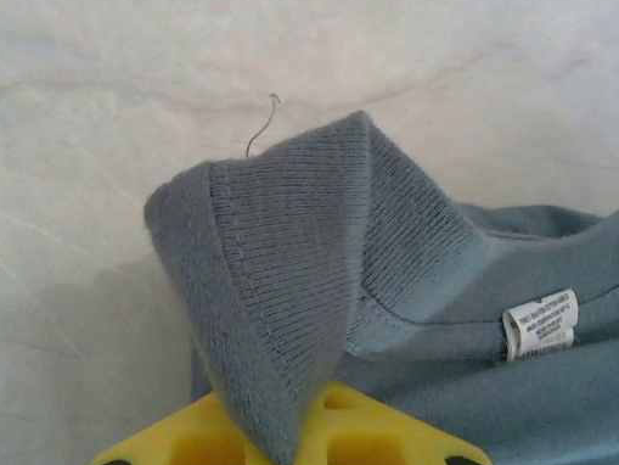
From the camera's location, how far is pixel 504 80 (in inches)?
9.23

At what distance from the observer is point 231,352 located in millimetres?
63

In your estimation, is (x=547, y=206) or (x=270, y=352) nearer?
(x=270, y=352)

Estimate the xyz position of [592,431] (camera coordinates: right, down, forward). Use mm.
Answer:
(72, 51, 126)

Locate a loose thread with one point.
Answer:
(264,129)

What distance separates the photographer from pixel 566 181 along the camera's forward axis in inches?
9.53

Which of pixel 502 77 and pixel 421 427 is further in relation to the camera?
pixel 502 77

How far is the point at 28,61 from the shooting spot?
13.6 centimetres

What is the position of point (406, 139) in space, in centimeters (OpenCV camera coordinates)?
(4.0, -3.8, 19.9)

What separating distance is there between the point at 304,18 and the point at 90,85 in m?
0.087

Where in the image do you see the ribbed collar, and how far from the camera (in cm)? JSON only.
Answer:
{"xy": [299, 237], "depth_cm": 7.1}

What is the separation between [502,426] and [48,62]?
161mm

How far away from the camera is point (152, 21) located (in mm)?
156

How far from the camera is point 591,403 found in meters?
0.127

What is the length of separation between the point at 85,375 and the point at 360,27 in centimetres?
16.5

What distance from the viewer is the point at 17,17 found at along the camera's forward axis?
0.447ft

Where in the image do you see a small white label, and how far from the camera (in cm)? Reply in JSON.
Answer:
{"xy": [539, 324], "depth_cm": 12.4}

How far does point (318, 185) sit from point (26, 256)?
0.315ft

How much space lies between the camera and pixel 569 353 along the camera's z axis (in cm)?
12.8

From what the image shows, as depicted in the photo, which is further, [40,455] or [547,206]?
[547,206]
